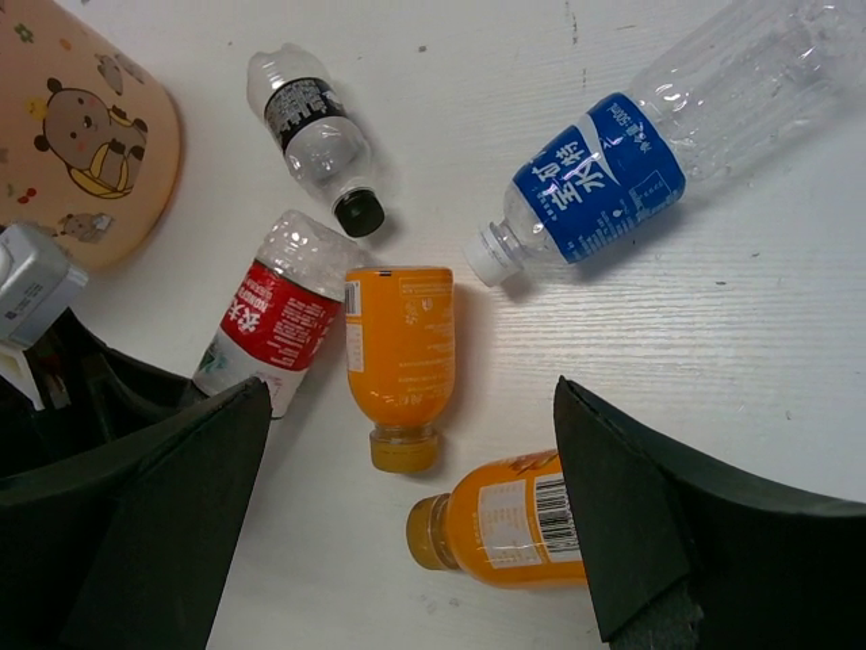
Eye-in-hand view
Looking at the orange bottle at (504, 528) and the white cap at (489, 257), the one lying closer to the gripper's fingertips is the orange bottle.
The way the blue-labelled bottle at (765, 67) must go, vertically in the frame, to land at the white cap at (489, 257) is down.
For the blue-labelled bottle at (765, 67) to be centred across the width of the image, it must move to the left.
